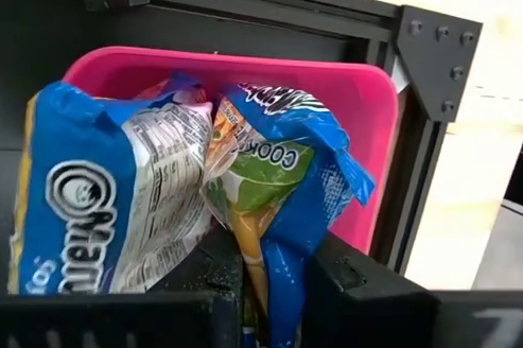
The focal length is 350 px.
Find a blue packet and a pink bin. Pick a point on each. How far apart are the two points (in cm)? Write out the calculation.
Blue packet: pixel (285, 177), depth: about 7.6 cm
Pink bin: pixel (116, 71), depth: about 12.9 cm
Offset across the image: about 6.8 cm
Depth offset = 12.9 - 7.6 = 5.3 cm
Straight-line distance = sqrt(offset across the image^2 + depth offset^2) = sqrt(6.8^2 + 5.3^2) = 8.6 cm
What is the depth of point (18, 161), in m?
0.174
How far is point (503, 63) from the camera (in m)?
0.251
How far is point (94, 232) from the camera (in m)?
0.088
